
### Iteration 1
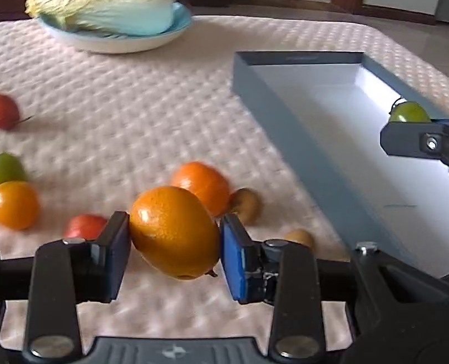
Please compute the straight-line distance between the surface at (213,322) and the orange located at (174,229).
4.0 inches.
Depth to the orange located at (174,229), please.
5.5 inches.
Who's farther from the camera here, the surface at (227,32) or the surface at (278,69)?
The surface at (227,32).
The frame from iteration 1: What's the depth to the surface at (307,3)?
105.0 inches.
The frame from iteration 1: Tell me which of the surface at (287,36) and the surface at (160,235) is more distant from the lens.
The surface at (287,36).

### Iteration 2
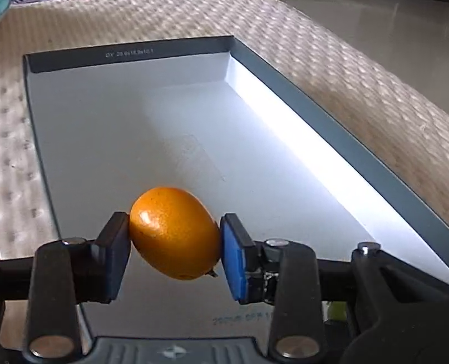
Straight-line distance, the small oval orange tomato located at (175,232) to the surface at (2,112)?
8.2 inches.

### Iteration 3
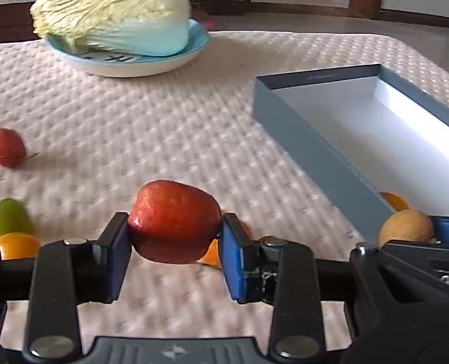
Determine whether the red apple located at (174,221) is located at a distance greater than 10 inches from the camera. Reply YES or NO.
NO.
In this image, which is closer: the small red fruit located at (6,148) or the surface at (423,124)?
The small red fruit located at (6,148).
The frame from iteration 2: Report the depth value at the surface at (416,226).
8.2 inches.

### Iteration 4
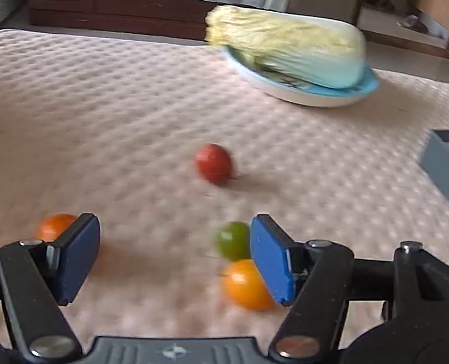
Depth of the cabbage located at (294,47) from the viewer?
18.4 inches.
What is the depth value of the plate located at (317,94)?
17.5 inches.
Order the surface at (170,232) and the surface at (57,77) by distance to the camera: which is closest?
The surface at (170,232).
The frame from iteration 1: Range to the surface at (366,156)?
14.4 inches.
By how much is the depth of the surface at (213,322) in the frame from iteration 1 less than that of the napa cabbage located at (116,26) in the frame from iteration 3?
8.6 inches.

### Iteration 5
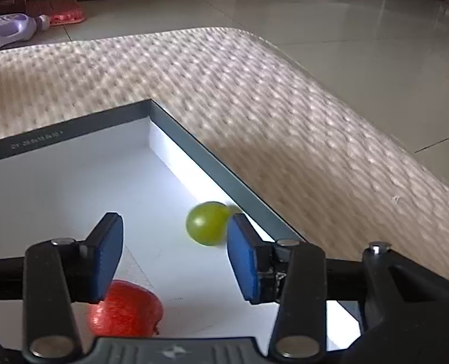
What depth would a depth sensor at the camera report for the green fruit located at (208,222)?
9.6 inches.

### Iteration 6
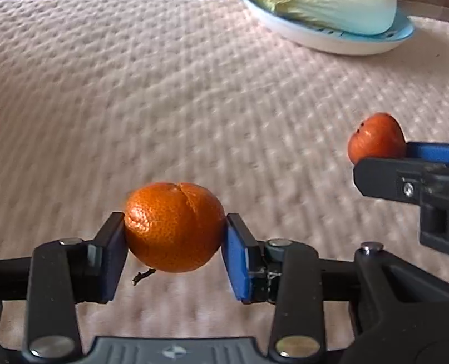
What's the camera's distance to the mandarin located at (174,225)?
5.4 inches.
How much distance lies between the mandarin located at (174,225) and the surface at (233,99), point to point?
8.0 inches.
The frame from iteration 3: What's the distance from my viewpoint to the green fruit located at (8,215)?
9.4 inches.
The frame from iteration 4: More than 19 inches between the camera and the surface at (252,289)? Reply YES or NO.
NO.
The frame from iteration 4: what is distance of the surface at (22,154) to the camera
12.6 inches.
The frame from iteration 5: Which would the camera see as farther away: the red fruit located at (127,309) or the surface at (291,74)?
The surface at (291,74).
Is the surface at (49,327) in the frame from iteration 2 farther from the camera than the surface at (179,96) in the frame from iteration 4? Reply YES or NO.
NO.
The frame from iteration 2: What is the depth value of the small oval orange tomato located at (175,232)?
5.5 inches.
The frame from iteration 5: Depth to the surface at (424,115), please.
60.8 inches.
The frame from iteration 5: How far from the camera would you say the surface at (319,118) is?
15.7 inches.
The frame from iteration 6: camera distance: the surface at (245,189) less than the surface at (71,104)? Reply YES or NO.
YES.
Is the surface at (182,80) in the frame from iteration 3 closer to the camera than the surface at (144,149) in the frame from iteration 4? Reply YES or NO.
NO.
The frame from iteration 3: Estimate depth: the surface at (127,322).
8.6 inches.
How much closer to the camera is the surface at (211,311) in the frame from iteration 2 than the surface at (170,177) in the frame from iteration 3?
5.3 inches.
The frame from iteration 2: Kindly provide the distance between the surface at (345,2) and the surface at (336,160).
107.3 inches.
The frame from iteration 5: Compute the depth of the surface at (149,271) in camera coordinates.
9.3 inches.
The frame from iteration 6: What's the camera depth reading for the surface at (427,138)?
12.3 inches.
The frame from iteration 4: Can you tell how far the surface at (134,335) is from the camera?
8.7 inches.
